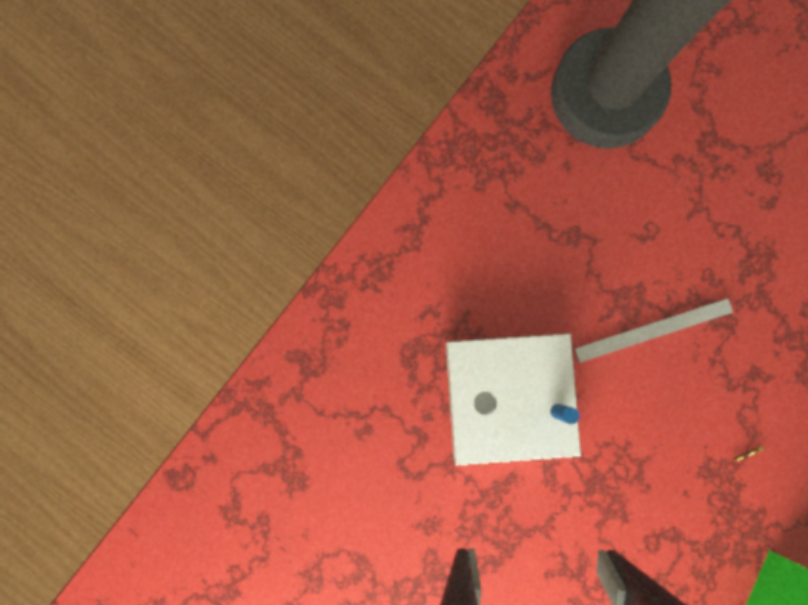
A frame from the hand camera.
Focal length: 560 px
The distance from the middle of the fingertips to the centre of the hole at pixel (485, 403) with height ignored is 3.2 cm.
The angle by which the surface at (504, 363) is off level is 0 deg.
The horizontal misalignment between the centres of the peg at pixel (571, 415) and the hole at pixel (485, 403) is 5.3 cm.
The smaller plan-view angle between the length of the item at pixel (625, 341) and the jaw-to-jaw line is 19 deg.
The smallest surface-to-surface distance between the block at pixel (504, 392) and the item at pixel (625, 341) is 0.9 cm.
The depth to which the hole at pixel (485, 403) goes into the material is 1.0 cm.
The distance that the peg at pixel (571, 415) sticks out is 3.5 cm.
